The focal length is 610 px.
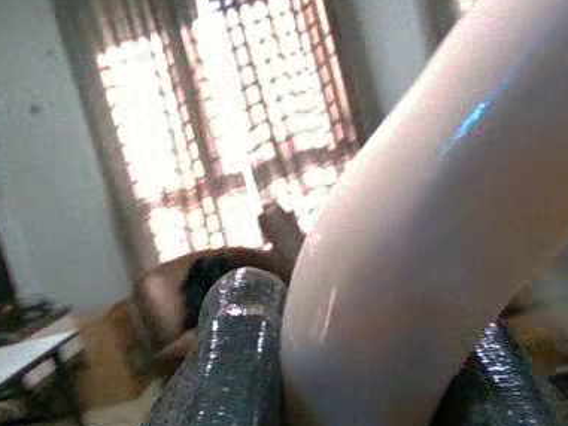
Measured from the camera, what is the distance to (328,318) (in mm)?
64

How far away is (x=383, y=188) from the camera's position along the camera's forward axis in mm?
61

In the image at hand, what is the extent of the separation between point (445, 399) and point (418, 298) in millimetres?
13

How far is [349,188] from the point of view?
0.214 ft

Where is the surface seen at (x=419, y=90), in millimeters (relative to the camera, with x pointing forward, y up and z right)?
(64, 13, 14)

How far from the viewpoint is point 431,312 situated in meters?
0.060

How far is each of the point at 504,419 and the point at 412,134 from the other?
2.9 cm

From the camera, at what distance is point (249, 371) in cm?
6.5

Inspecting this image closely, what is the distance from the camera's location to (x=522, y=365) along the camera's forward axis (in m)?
0.066

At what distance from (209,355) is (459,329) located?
2.8cm

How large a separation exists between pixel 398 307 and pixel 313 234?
0.045ft

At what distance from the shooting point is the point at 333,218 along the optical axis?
6.5 cm

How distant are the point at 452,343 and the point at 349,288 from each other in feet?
0.041

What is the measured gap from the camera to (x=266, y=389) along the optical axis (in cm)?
6.4

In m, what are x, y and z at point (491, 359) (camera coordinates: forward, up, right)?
(0.065, -0.016, 0.023)

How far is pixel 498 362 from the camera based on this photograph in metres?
0.065

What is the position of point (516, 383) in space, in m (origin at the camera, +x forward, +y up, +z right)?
(0.061, -0.018, 0.024)
